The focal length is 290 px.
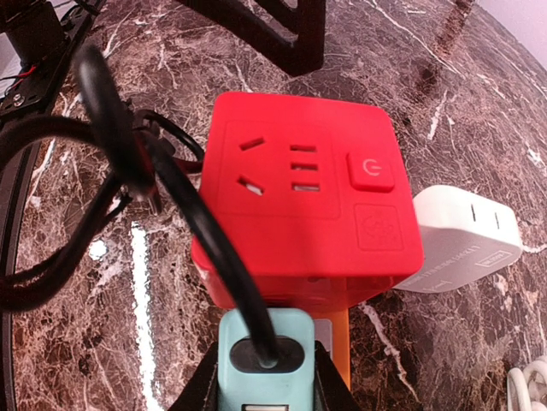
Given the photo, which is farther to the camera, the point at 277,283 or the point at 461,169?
the point at 461,169

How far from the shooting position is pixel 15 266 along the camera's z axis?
0.492ft

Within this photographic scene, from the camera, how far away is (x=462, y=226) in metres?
0.077

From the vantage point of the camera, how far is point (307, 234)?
2.67 inches

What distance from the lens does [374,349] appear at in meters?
0.137

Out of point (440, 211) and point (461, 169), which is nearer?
point (440, 211)

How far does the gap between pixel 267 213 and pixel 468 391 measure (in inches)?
6.73

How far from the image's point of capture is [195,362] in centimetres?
13.4

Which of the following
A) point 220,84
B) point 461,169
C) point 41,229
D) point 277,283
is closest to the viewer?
point 277,283

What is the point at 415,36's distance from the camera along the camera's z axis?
28.4 cm

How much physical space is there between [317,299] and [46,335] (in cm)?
16.5

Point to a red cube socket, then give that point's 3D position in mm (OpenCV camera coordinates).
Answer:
[300, 197], at (9, -2, 72)

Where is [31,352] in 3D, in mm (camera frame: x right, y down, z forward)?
(-146, 91, 126)

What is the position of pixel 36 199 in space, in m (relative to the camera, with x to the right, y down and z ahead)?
(-0.172, -0.005, 0.174)

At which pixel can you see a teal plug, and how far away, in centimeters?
(265,360), 6.3 centimeters

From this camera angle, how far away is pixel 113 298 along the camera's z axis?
0.147 meters

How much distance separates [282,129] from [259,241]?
0.034 metres

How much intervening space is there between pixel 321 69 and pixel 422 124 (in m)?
0.099

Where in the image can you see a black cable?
(171, 180)

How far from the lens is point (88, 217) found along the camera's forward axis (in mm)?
60
